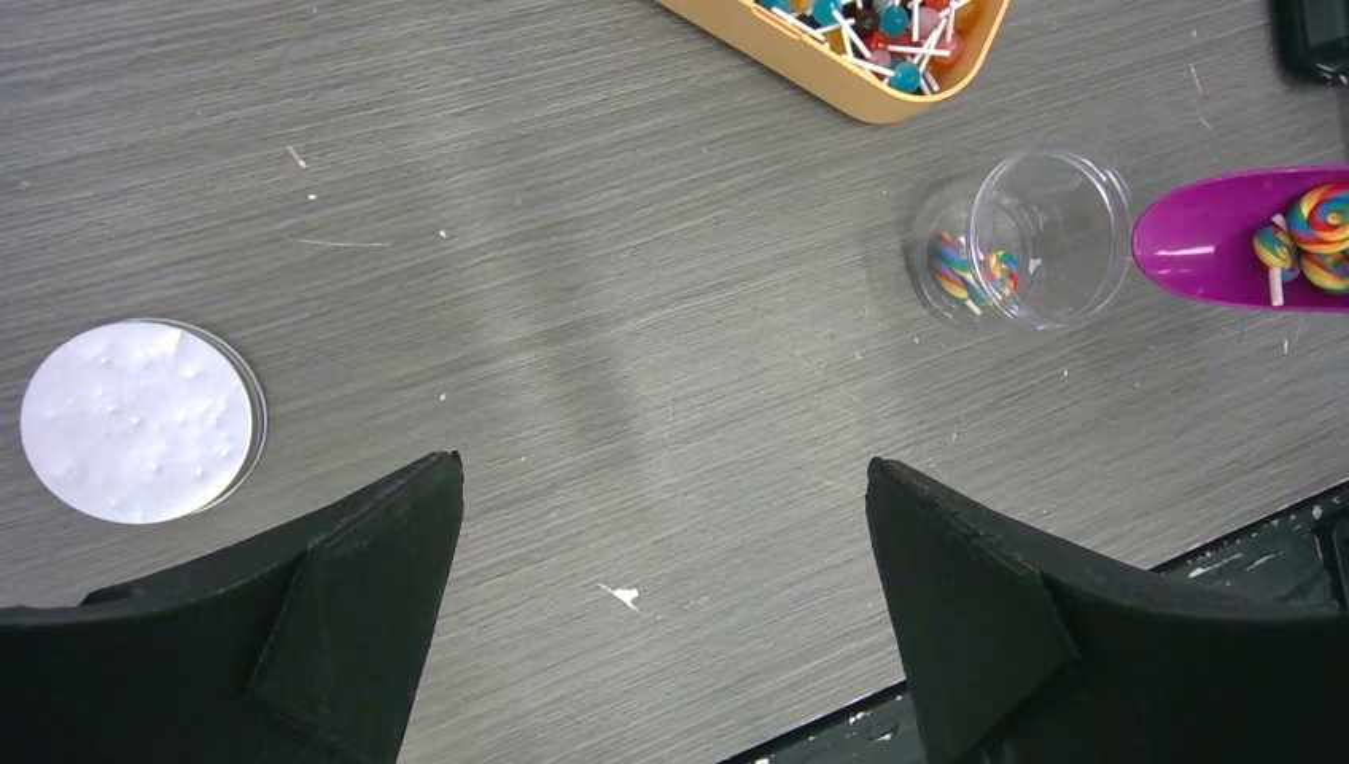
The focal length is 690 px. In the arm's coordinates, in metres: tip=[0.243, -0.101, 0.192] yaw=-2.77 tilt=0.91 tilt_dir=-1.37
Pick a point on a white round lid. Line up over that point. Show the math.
White round lid: pixel (137, 422)
Spot straight below the gripper: (584, 429)
Gap right in the image ≈ -0.182 m
Gap up in the image ≈ 0.004 m
Image right, in the arm's axes = (cos(yaw), sin(yaw)) = (cos(-2.77), sin(-2.77)) = (-0.932, -0.363)
Image up, in the arm's axes = (-sin(yaw), cos(yaw)) = (0.363, -0.932)
Move = gap right × image right + gap up × image up = -0.182 × (-0.932, -0.363) + 0.004 × (0.363, -0.932) = (0.171, 0.062) m
Target = tip + move = (0.243, -0.101) + (0.171, 0.062) = (0.414, -0.039) m
Length of the move = √(0.171² + 0.062²) = 0.182 m
Lined up already (within 0.02 m)? 0.182 ≥ 0.02, so no
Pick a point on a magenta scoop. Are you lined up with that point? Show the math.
Magenta scoop: pixel (1197, 226)
Spot straight below the gripper: (584, 429)
Gap right in the image ≈ 0.256 m
Gap up in the image ≈ 0.090 m
Image right, in the arm's axes = (cos(yaw), sin(yaw)) = (cos(-2.77), sin(-2.77)) = (-0.932, -0.363)
Image up, in the arm's axes = (-sin(yaw), cos(yaw)) = (0.363, -0.932)
Move = gap right × image right + gap up × image up = 0.256 × (-0.932, -0.363) + 0.090 × (0.363, -0.932) = (-0.206, -0.177) m
Target = tip + move = (0.243, -0.101) + (-0.206, -0.177) = (0.037, -0.278) m
Length of the move = √((-0.206)² + (-0.177)²) = 0.272 m
Lined up (within 0.02 m)? 0.272 ≥ 0.02, so no
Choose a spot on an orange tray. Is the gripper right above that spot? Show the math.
Orange tray: pixel (770, 40)
Spot straight below the gripper: (584, 429)
Gap right in the image ≈ 0.080 m
Gap up in the image ≈ 0.177 m
Image right, in the arm's axes = (cos(yaw), sin(yaw)) = (cos(-2.77), sin(-2.77)) = (-0.932, -0.363)
Image up, in the arm's axes = (-sin(yaw), cos(yaw)) = (0.363, -0.932)
Move = gap right × image right + gap up × image up = 0.080 × (-0.932, -0.363) + 0.177 × (0.363, -0.932) = (-0.010, -0.194) m
Target = tip + move = (0.243, -0.101) + (-0.010, -0.194) = (0.233, -0.295) m
Length of the move = √((-0.010)² + (-0.194)²) = 0.194 m
Lined up (within 0.02 m)? 0.194 ≥ 0.02, so no
